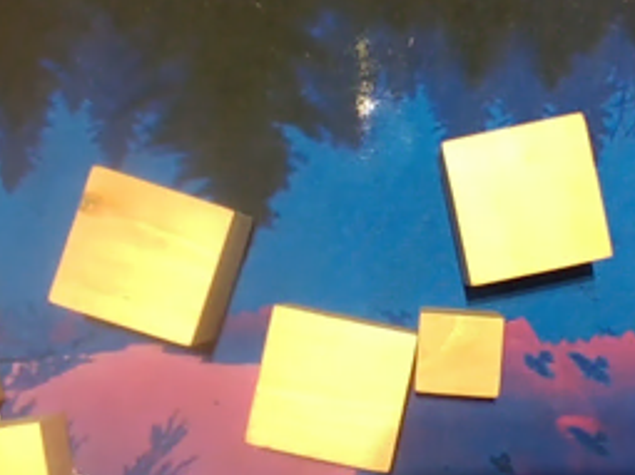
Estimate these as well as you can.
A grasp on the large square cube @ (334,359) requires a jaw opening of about 50 mm.
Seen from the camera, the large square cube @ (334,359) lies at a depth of 379 mm.
